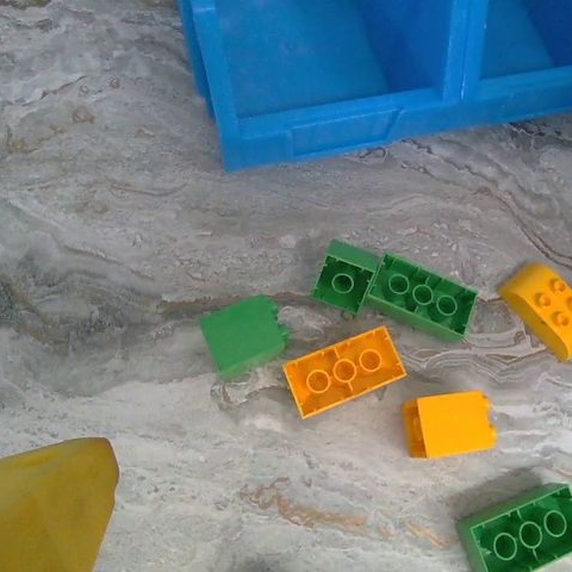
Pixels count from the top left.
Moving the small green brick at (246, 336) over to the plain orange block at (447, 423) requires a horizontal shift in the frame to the right.
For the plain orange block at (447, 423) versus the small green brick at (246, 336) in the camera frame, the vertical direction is down.
